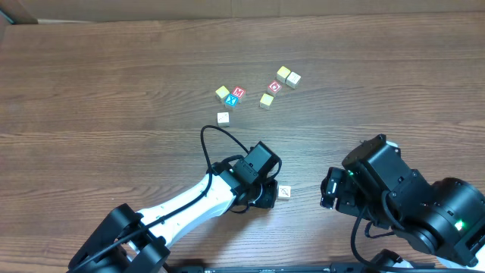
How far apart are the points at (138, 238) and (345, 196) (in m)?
0.309
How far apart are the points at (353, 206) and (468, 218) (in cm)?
18.8
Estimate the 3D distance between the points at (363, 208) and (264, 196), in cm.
28.1
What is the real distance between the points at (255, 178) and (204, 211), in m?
0.160
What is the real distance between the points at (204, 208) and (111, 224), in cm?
13.9
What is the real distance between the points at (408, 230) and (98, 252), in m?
0.373
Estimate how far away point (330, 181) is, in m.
0.553
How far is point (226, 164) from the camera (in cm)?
62.6
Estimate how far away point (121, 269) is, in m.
0.449
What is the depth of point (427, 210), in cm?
37.1
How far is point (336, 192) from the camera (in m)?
0.554
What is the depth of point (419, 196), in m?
0.418
